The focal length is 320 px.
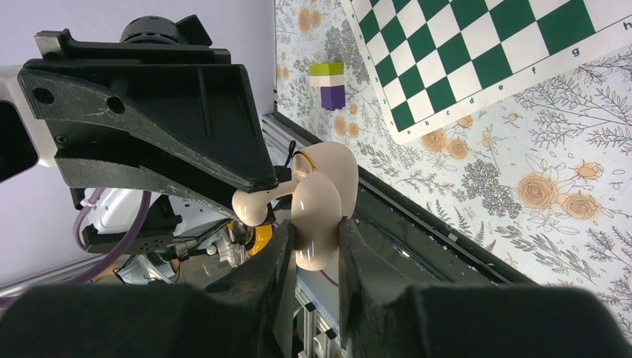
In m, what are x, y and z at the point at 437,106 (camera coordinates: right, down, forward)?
(0.160, -0.103, 0.434)

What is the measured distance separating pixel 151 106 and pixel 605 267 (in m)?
0.428

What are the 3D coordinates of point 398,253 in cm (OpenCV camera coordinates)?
(14.2, 12.7, 57.6)

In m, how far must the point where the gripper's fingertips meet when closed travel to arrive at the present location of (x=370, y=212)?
0.485

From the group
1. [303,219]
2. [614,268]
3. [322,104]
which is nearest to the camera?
[303,219]

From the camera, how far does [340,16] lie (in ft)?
1.772

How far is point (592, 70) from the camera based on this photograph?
290mm

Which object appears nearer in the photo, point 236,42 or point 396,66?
point 396,66

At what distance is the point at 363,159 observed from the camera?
599 millimetres

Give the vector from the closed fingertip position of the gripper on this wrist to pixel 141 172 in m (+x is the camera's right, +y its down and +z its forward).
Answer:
(-0.092, -0.023, 0.017)

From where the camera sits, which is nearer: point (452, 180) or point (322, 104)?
point (452, 180)

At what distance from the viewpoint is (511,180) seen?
379mm

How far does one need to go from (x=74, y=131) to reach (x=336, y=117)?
1.640ft

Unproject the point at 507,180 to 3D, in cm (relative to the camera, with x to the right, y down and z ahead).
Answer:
(22.6, -0.2, 38.3)

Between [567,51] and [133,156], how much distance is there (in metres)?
0.374

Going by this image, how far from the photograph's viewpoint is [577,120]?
1.015ft

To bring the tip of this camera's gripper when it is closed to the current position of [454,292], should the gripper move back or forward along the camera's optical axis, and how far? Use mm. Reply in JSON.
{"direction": "back", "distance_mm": 110}

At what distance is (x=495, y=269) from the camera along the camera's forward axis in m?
0.433

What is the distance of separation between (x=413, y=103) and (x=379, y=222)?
9.37 inches

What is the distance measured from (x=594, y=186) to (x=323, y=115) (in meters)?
0.461

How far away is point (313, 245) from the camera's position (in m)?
0.136

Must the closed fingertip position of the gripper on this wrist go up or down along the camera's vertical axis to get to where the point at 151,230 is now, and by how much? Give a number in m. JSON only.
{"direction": "down", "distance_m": 0.047}

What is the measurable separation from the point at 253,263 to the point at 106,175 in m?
0.128

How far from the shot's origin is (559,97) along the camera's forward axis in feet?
1.037

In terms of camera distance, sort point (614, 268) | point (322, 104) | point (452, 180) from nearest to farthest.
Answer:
point (614, 268)
point (452, 180)
point (322, 104)

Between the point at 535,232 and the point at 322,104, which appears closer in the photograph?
the point at 535,232

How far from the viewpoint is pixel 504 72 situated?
351mm
